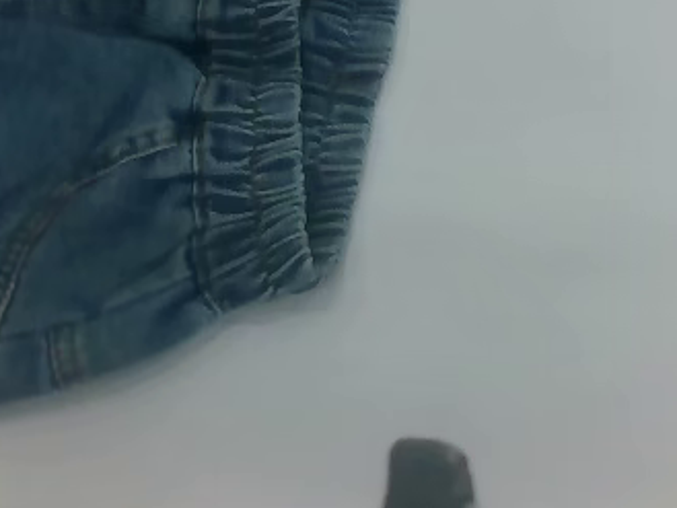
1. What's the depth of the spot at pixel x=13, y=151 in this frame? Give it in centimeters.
48.8 centimeters.
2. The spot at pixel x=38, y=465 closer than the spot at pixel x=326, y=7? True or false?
True.
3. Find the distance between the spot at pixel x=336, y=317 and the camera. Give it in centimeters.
45.5 centimeters.
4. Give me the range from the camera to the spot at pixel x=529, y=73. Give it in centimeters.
50.0 centimeters.
